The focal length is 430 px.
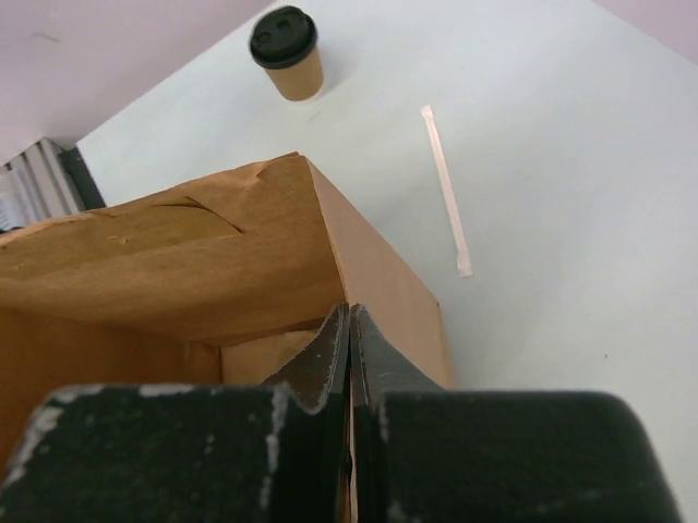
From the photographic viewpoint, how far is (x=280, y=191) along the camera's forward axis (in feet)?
0.565

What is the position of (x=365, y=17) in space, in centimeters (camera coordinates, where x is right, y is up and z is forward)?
(2.0, 36.3, 65.0)

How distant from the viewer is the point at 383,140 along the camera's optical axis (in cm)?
56.4

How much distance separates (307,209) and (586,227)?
0.393 m

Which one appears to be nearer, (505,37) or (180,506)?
(180,506)

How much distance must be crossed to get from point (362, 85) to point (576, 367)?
445 mm

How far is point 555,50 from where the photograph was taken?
560mm

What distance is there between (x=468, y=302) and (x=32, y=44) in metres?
0.662

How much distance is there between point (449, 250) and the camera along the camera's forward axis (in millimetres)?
491

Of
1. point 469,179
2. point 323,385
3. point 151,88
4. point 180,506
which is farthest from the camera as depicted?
point 151,88

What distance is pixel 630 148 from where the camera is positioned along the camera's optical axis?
0.490m

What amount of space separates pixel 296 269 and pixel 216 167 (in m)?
0.399

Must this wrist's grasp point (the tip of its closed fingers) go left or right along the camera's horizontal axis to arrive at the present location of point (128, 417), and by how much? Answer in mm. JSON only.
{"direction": "left", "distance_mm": 17}

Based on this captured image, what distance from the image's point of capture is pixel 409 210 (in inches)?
20.43

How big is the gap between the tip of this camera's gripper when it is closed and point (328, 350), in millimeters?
48

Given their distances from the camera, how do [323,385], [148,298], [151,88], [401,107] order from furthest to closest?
[151,88] → [401,107] → [148,298] → [323,385]

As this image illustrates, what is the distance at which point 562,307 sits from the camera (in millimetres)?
443

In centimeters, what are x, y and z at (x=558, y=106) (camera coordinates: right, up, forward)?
(25.4, 18.8, 52.9)

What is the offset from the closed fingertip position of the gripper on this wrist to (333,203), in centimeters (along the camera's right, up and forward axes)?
(-0.7, 3.9, 2.6)

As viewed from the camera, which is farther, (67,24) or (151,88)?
(151,88)

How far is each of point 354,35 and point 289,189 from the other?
0.561m

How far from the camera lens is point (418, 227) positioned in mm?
509

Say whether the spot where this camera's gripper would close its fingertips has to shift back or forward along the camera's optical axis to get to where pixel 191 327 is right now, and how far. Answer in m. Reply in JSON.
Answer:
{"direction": "forward", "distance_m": 0.226}

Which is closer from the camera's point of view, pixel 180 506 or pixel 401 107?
pixel 180 506

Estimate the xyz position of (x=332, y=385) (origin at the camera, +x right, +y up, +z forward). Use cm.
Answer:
(-0.4, -2.4, 8.2)

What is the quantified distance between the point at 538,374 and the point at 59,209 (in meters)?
0.675

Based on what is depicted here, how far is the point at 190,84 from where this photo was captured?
0.675 m
